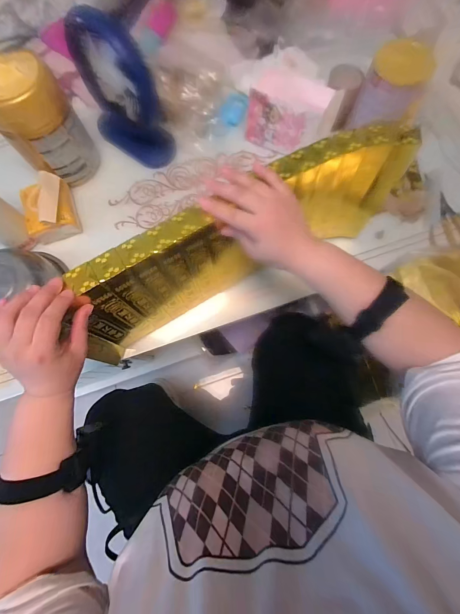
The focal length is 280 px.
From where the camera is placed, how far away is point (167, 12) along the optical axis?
0.699 m

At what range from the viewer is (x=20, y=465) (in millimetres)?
289

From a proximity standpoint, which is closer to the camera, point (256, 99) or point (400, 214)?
point (256, 99)

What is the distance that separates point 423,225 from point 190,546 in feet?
2.226

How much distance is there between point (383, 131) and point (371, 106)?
0.229 metres

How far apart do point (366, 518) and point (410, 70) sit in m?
0.639

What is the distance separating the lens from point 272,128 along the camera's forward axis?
582 millimetres

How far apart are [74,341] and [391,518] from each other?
34.3cm

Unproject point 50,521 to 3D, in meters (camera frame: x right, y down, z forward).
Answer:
(-0.187, 0.224, 0.289)

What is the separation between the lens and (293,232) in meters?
0.327

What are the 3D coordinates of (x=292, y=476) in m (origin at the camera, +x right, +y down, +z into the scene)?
(0.059, 0.158, 0.260)

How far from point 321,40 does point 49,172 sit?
2.384ft

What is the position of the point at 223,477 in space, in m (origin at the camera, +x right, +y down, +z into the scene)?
(-0.007, 0.173, 0.280)

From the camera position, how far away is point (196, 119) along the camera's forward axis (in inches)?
22.39

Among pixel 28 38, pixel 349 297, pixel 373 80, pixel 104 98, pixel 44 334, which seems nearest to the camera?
pixel 44 334

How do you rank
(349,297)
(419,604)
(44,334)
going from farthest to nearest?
(349,297)
(44,334)
(419,604)

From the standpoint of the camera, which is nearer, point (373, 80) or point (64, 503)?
point (64, 503)

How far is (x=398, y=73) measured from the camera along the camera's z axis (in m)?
0.474

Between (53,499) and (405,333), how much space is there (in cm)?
43.2

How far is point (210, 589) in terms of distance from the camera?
0.197 metres

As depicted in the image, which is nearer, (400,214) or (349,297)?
(349,297)

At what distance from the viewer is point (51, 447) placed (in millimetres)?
302

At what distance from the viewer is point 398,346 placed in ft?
1.073
